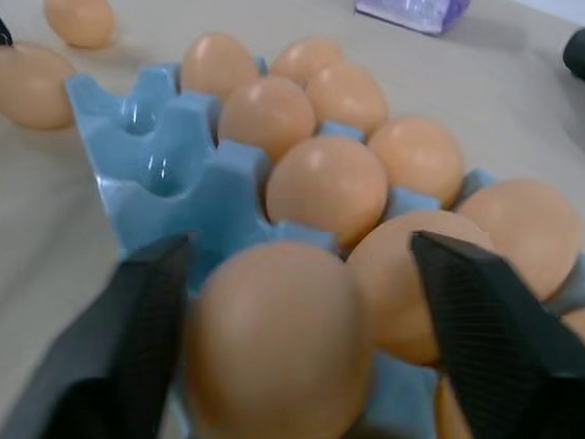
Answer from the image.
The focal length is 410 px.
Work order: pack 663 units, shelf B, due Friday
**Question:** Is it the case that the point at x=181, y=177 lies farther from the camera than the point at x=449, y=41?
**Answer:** No.

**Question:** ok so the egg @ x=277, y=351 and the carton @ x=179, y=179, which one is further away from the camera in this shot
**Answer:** The carton.

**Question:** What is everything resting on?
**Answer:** A plain, pale surface

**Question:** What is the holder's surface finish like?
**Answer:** It looks smooth and glossy, with bright highlights.

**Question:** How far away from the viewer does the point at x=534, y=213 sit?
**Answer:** About 5.4 inches.

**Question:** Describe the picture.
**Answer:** A dark gripper is around a brown egg at a blue egg holder partly filled with other brown eggs.

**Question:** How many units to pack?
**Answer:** 663 units

